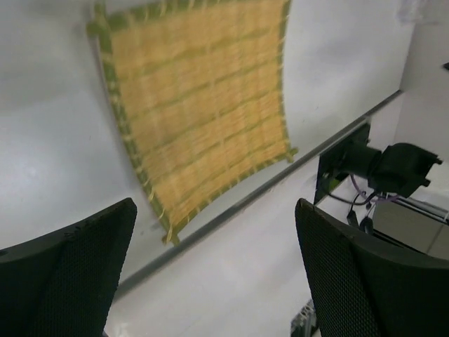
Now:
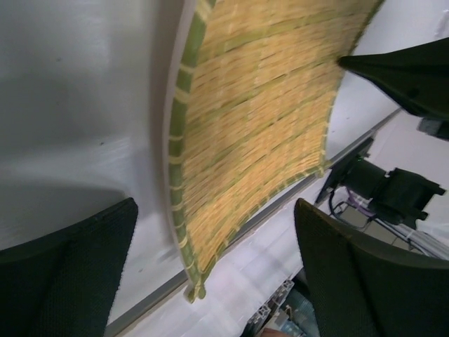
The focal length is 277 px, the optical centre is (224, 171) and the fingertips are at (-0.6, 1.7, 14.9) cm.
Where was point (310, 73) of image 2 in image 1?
[239, 79]
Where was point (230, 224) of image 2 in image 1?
[201, 195]
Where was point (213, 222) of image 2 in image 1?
[180, 190]
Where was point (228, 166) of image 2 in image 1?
[180, 147]
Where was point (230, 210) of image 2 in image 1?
[197, 184]
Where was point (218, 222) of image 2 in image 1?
[186, 191]
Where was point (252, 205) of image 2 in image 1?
[222, 184]
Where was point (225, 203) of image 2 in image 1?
[189, 177]
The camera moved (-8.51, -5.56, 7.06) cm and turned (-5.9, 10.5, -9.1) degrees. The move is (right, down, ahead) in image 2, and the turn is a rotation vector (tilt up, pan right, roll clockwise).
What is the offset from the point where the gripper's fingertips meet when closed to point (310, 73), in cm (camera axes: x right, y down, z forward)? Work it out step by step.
Same point in image 1: (239, 79)
Lens distortion: small
Corrected for the turn = (239, 79) rotated by (5.9, -10.5, 9.1) degrees = (205, 46)
Parallax in x = 205 - 310 = -105 px
Pixels from centre = 205 - 224 = -19 px
Depth = (focal length * move right - pixels from centre * move ahead) / parallax = (277 * (-8.51) - (-19) * 7.06) / (-105) = (-2357.27 - (-134.14)) / (-105) = -2223.13 / (-105) = 21.2 cm
Right of the camera = (x - centre x) * depth / focal length = (310 - 224) * 21.2 / 277 = 6.6 cm
Down from the camera = (y - centre y) * depth / focal length = (73 - 171) * 21.2 / 277 = -7.5 cm
Offset = (right, down, depth) - fingertips = (6.6, -7.5, 21.2) - (-0.6, 1.7, 14.9) = (7.2, -9.2, 6.3) cm
Is that point where the fingertips would close? no
